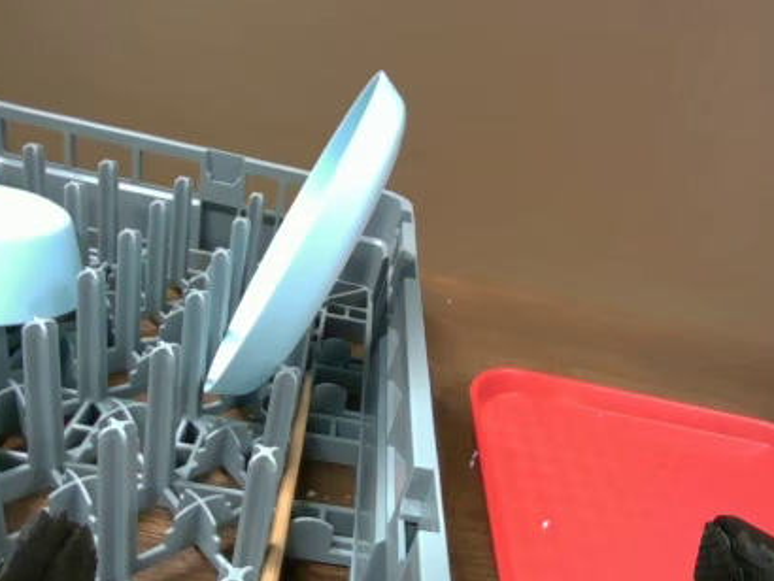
the plate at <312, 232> offset from fingertips ... 3 cm to the left, 0 cm up, 16 cm forward
fingertips → the red tray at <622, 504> ... 33 cm
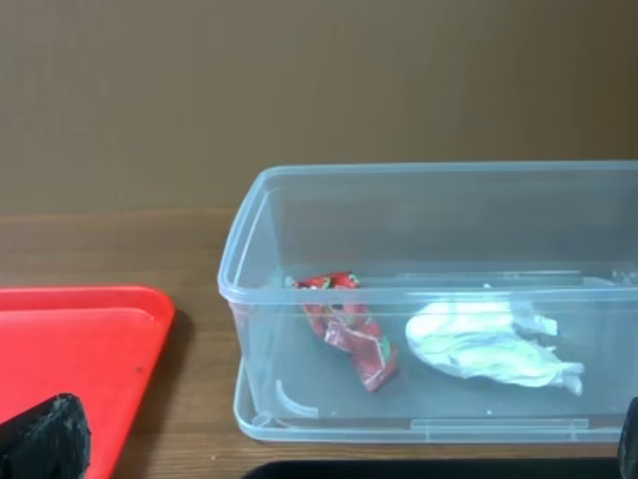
fingertips → the wadded white tissue ... 22 cm
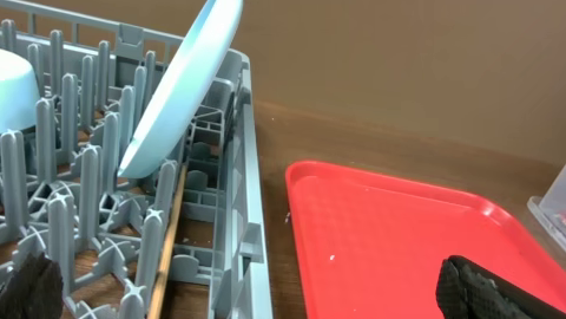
fingertips → the plate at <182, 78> ... 16 cm
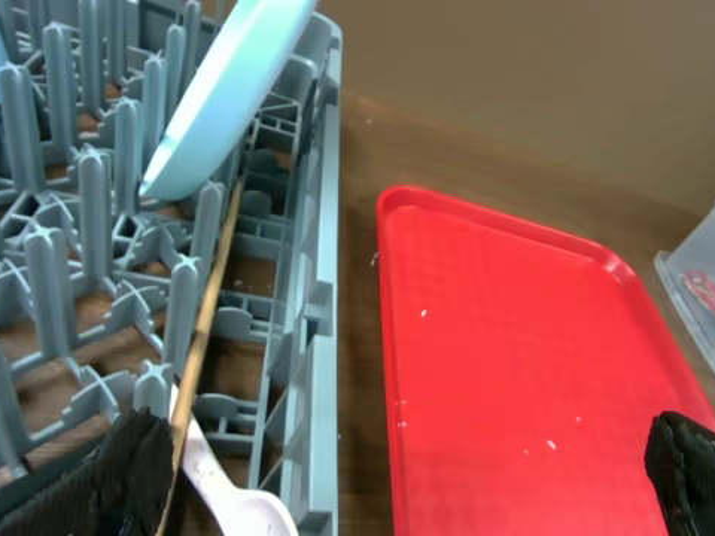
fingertips → the white spoon at <237, 499> ... 10 cm
